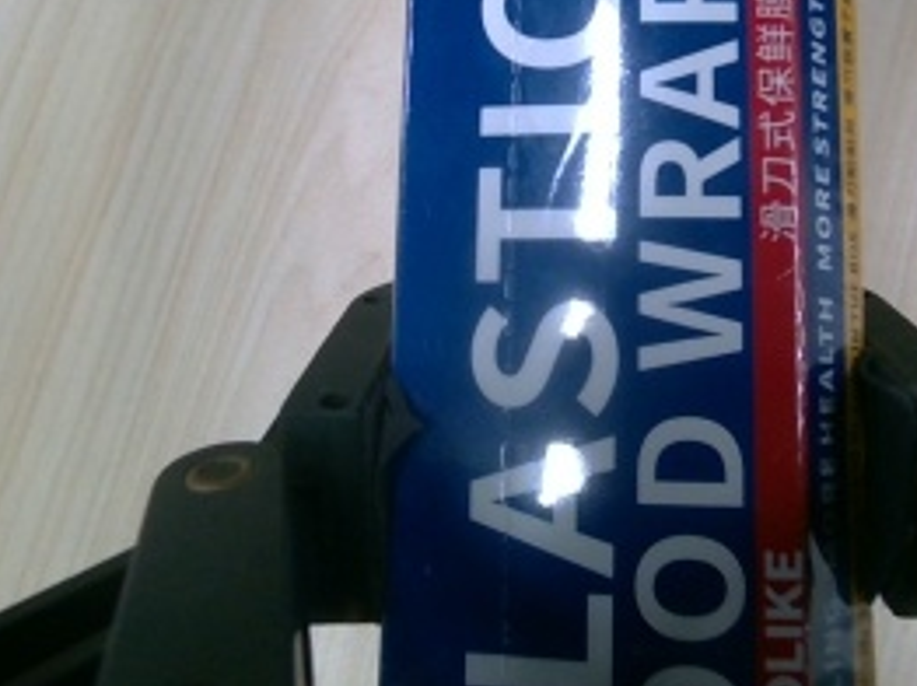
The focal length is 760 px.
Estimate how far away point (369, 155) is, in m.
0.23
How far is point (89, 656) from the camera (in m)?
0.07
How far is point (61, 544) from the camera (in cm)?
21.8
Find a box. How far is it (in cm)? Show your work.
Position in the image: (624, 344)
Opposite edges: (397, 283), (855, 283)
Size in the image = 855 − 397 = 458 px
True size ≈ 5.0 cm
Distance from the camera = focal length × true size ÷ size in the image = 760 × 5.0 ÷ 458 = 8.3 cm
